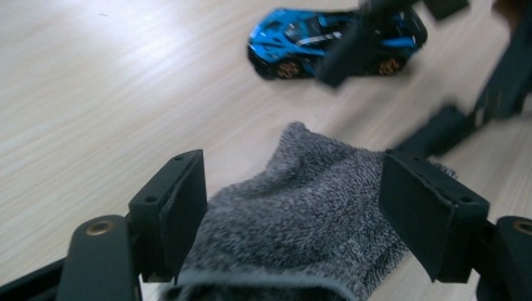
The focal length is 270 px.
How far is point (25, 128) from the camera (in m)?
0.205
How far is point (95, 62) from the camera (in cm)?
24.1
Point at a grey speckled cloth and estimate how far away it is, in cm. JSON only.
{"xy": [297, 241], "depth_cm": 14.3}
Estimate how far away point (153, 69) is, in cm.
23.9
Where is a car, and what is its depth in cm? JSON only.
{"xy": [292, 38], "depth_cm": 23.2}
